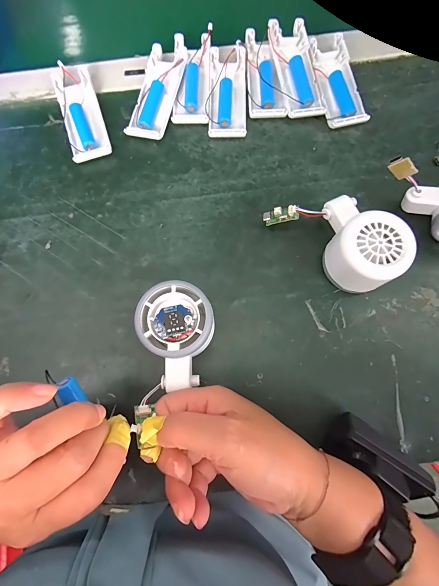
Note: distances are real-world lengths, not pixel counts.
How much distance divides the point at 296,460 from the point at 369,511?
5.5 cm

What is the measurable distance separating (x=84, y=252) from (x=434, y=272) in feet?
1.11

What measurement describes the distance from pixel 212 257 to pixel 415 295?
0.633 ft

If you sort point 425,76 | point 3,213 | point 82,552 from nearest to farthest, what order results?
point 82,552 → point 3,213 → point 425,76

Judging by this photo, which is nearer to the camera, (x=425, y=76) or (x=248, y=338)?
(x=248, y=338)

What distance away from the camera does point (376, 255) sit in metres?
0.23

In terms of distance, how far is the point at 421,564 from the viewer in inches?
6.81

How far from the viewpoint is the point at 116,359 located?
0.27 m

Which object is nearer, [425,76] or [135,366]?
[135,366]

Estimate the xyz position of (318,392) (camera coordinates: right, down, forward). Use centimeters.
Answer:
(8.7, 8.7, 25.8)

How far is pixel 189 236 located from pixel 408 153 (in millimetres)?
245

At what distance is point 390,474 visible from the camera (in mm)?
208

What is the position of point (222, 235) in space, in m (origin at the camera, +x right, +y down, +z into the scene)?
(0.003, -0.057, 0.293)

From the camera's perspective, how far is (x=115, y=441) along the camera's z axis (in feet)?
0.59

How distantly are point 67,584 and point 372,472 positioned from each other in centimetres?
22.4

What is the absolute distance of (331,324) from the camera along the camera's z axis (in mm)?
271

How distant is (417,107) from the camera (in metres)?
0.32

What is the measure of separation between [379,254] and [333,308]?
0.07m

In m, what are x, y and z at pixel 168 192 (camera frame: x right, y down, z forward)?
(-0.053, -0.102, 0.302)

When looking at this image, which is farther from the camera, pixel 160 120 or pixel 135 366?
pixel 160 120

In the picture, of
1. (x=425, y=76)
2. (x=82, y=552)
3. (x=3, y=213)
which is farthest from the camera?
(x=425, y=76)

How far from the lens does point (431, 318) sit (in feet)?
0.88

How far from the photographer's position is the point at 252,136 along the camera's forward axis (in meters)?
0.32
